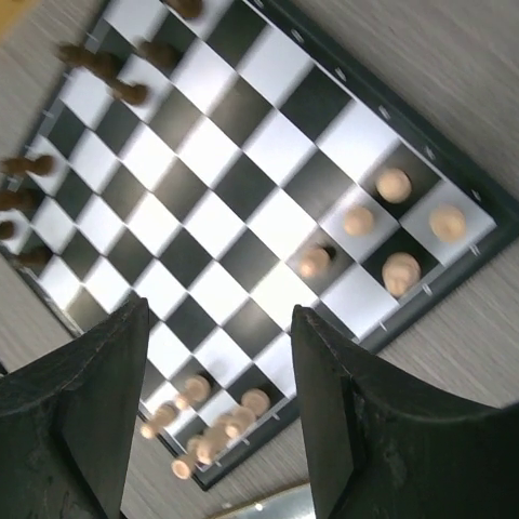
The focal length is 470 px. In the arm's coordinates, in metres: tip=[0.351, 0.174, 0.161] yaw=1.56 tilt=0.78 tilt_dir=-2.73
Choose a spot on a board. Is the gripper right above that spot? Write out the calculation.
Board: at (209, 178)
Going straight down, the gripper lands at: (306, 250)
Gap right in the picture: about -0.065 m
Gap up in the picture: about 0.039 m
Picture right, in the arm's axes = (cos(yaw), sin(yaw)) = (cos(1.56), sin(1.56)) = (0.011, 1.000)
Picture up, in the arm's axes = (-sin(yaw), cos(yaw)) = (-1.000, 0.011)
Move = gap right * picture right + gap up * picture up = -0.065 * (0.011, 1.000) + 0.039 * (-1.000, 0.011) = (-0.040, -0.065) m
New position = tip + move = (0.351, 0.174) + (-0.040, -0.065) = (0.311, 0.109) m
Distance to move = sqrt((-0.040)^2 + (-0.065)^2) = 0.076 m
Lined up (within 0.02 m)? 0.076 >= 0.02, so no
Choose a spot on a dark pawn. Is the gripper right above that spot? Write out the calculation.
Dark pawn: at (2, 231)
Going straight down, the gripper lands at: (306, 250)
Gap right in the picture: about -0.240 m
Gap up in the picture: about -0.004 m
Picture right, in the arm's axes = (cos(yaw), sin(yaw)) = (cos(1.56), sin(1.56)) = (0.011, 1.000)
Picture up, in the arm's axes = (-sin(yaw), cos(yaw)) = (-1.000, 0.011)
Move = gap right * picture right + gap up * picture up = -0.240 * (0.011, 1.000) + (-0.004) * (-1.000, 0.011) = (0.001, -0.240) m
New position = tip + move = (0.351, 0.174) + (0.001, -0.240) = (0.352, -0.066) m
Distance to move = sqrt(0.001^2 + (-0.240)^2) = 0.240 m
Lined up (within 0.02 m)? 0.240 >= 0.02, so no
